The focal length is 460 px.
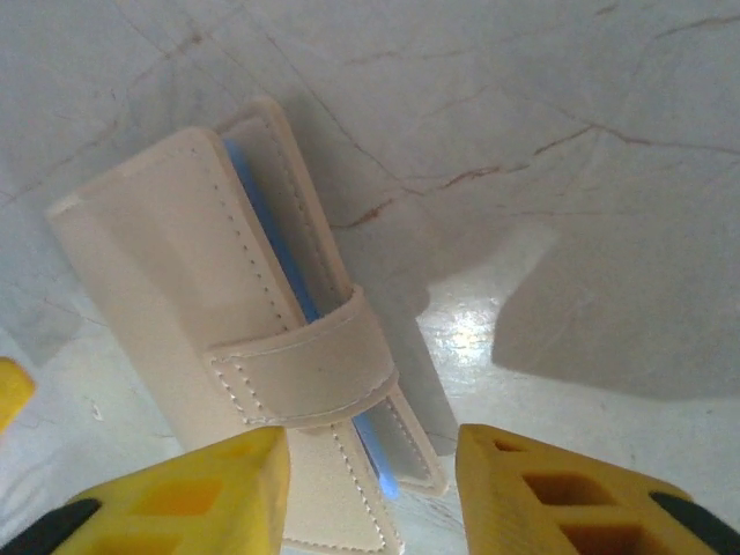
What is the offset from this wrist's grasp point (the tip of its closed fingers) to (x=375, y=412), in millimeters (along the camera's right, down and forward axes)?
(1, -5, 11)

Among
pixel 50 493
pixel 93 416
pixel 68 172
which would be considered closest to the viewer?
pixel 68 172

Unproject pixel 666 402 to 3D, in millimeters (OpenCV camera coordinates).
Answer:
(62, 26, 93)

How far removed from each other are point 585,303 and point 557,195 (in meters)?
0.02

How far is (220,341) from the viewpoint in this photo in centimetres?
9.7

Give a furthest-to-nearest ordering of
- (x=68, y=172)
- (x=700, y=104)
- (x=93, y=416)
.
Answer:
1. (x=93, y=416)
2. (x=68, y=172)
3. (x=700, y=104)

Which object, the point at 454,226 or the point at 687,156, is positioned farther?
the point at 454,226

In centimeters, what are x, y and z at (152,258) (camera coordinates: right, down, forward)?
(-4.5, -0.4, 9.5)

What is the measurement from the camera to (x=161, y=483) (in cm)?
7.0

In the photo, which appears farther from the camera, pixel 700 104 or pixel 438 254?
pixel 438 254

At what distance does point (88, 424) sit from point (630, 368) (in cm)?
20.8

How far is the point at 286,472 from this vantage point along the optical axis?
0.09 m

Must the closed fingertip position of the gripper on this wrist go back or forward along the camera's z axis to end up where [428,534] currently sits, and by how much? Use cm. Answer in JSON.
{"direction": "forward", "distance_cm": 4.8}

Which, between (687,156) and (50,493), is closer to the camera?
(687,156)

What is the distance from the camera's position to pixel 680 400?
9.2 centimetres

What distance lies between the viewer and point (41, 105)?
125mm

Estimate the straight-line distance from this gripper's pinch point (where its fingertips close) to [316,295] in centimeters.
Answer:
3.4

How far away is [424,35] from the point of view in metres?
0.08

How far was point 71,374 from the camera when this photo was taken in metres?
0.18

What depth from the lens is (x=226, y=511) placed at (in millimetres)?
61

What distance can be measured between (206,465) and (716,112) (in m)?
0.10

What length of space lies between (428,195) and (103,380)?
15.1 cm

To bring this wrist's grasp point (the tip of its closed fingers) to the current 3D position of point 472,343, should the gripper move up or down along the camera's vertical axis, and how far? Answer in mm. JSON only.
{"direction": "up", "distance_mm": 20}

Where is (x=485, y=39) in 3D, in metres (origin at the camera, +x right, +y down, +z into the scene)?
(0.021, -0.041, 0.078)

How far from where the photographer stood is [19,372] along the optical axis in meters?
0.15

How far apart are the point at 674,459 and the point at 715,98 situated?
0.07 m

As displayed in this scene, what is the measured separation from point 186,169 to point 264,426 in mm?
56
